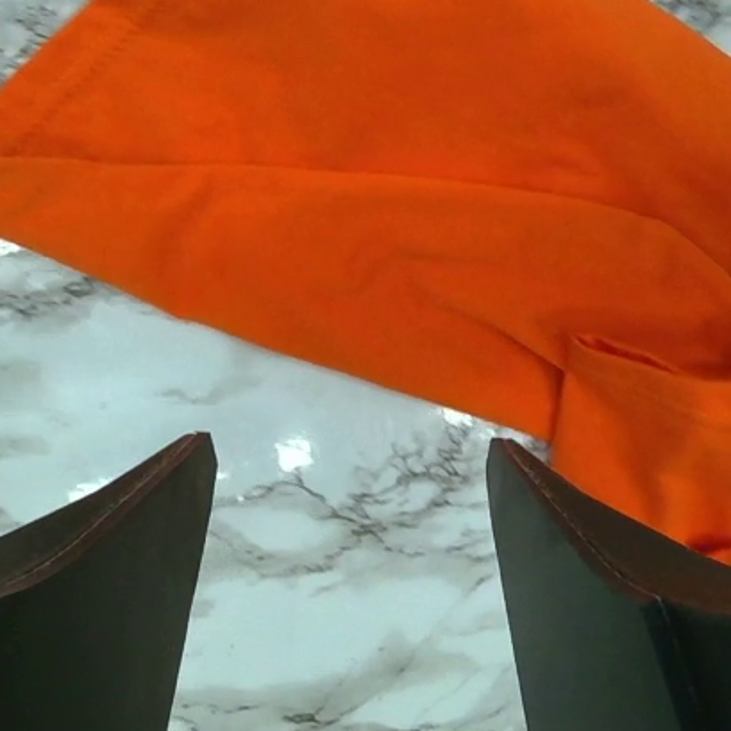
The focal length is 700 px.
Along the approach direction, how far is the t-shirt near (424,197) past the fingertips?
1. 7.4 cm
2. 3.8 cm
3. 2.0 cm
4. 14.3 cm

4

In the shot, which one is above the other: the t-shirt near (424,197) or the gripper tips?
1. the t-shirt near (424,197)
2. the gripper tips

1

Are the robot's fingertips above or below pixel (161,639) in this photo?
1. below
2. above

2

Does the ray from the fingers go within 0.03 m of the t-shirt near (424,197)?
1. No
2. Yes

1

